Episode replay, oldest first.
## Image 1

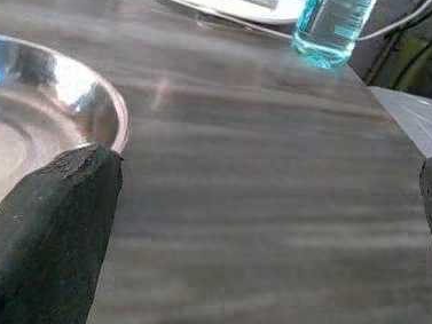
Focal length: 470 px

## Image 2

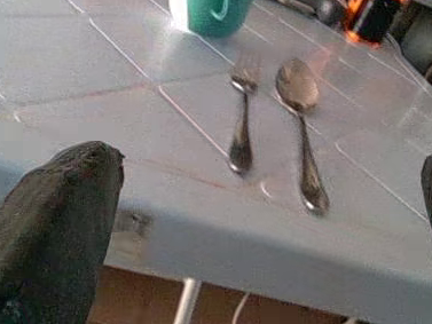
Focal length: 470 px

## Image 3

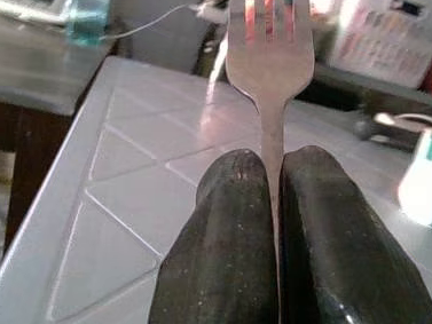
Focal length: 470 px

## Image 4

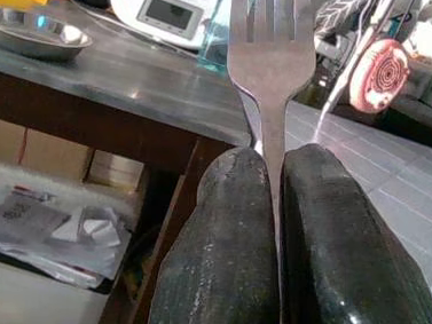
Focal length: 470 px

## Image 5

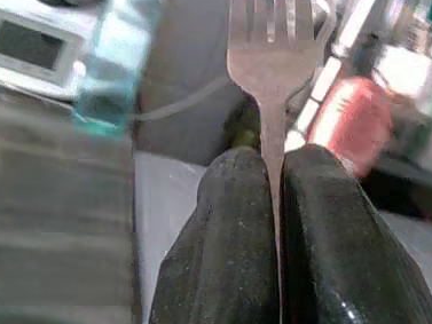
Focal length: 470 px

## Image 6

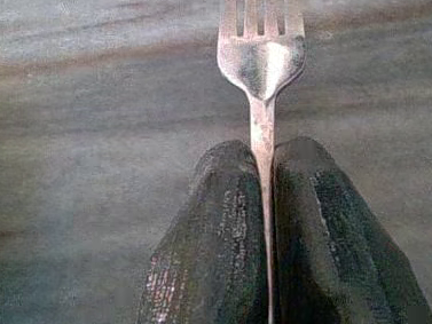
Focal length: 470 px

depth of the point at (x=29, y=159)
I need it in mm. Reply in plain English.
Close to 129 mm.
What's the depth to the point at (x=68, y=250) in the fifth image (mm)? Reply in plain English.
Estimated at 357 mm.
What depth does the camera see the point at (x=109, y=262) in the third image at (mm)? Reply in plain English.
Roughly 292 mm from the viewpoint.
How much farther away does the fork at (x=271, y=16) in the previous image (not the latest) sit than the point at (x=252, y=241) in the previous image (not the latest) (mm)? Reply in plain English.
It's 56 mm deeper.
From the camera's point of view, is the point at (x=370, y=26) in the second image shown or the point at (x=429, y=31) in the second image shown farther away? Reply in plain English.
The point at (x=429, y=31) in the second image shown is further away.
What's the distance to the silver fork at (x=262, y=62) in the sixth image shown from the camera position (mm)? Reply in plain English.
It's roughly 125 mm from the lens.
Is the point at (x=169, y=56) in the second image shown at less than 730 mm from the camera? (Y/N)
Y
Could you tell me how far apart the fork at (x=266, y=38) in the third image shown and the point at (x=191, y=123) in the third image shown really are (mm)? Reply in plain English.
About 495 mm.
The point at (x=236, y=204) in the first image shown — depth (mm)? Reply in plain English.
I'd estimate 266 mm.
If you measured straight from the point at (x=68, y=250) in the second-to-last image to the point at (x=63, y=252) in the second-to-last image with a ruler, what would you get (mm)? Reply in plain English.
Approximately 5 mm.
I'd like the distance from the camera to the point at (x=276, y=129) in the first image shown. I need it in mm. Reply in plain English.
Maybe 354 mm.
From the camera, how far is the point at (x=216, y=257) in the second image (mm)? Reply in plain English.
240 mm.
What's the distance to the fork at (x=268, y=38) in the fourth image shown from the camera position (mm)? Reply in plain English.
That's 125 mm.
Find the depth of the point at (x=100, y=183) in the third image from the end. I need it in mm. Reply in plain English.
1214 mm, roughly.
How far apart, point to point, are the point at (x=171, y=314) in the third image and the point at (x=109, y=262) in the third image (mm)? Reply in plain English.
Around 244 mm, point to point.
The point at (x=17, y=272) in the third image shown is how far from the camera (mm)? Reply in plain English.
The depth is 263 mm.
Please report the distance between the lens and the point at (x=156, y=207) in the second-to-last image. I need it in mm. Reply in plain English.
It's about 482 mm away.
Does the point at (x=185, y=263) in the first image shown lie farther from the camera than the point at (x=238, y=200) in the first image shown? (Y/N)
N
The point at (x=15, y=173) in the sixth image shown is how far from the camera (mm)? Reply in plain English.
Estimated at 126 mm.
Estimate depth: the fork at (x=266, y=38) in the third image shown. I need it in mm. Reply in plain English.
Maybe 123 mm.
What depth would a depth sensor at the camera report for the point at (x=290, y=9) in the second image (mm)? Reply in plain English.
The depth is 721 mm.
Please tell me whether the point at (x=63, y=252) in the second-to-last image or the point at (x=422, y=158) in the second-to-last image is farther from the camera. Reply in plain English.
The farther one is the point at (x=422, y=158) in the second-to-last image.
